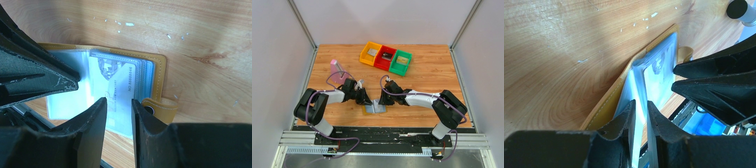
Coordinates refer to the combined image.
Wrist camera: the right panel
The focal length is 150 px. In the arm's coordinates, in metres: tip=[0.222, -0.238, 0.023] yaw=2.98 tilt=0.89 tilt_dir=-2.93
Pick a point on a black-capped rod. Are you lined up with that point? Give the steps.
Black-capped rod: pixel (740, 10)
Where the gripper would land if lowered straight down: (627, 95)
Offset right in the picture ≈ 0.281 m
Offset up in the picture ≈ 0.060 m
Picture right, in the arm's axes = (cos(yaw), sin(yaw)) = (cos(2.98), sin(2.98)) = (-0.987, 0.161)
Picture up, in the arm's axes = (-sin(yaw), cos(yaw)) = (-0.161, -0.987)
Move = offset right × picture right + offset up × picture up = 0.281 × (-0.987, 0.161) + 0.060 × (-0.161, -0.987) = (-0.287, -0.014) m
New position = tip + move = (0.222, -0.238) + (-0.287, -0.014) = (-0.065, -0.252) m
Length of the move = √((-0.287)² + (-0.014)²) = 0.287 m
Lined up (within 0.02 m)? 0.287 ≥ 0.02, so no
